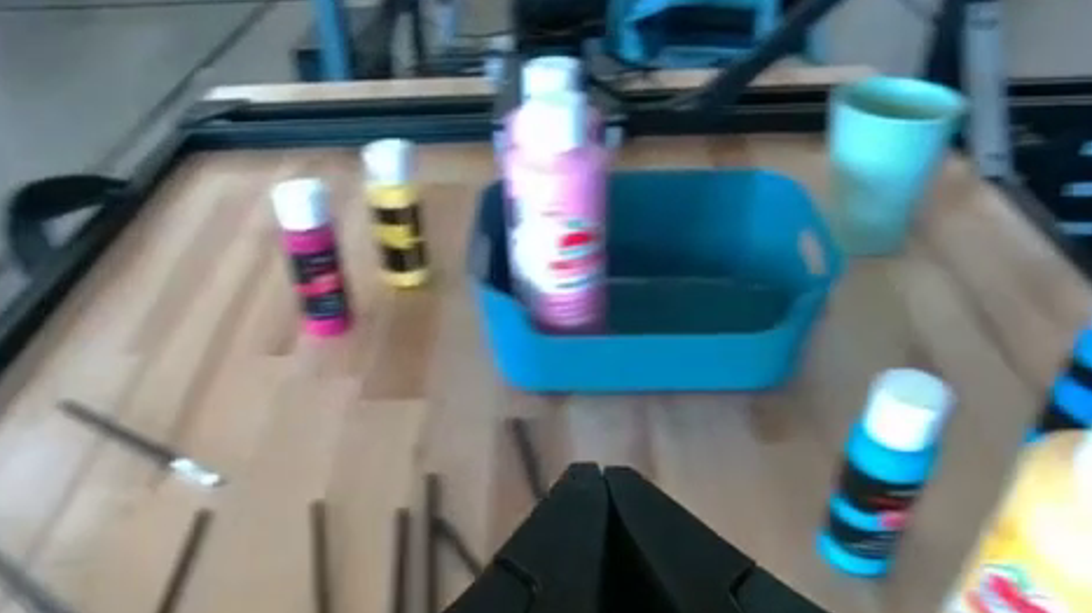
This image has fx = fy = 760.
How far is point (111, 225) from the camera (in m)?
0.611
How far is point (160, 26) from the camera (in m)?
4.220
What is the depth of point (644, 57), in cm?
204.7
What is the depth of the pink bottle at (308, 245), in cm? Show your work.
Physical size: about 10.1 cm
Edges: (296, 181), (326, 335)
Size in pixels = sqrt((326 - 296)^2 + (335 - 181)^2) = 157 px
Distance = focal length * physical size / size in pixels = 760 * 10.1 / 157 = 48.9 cm
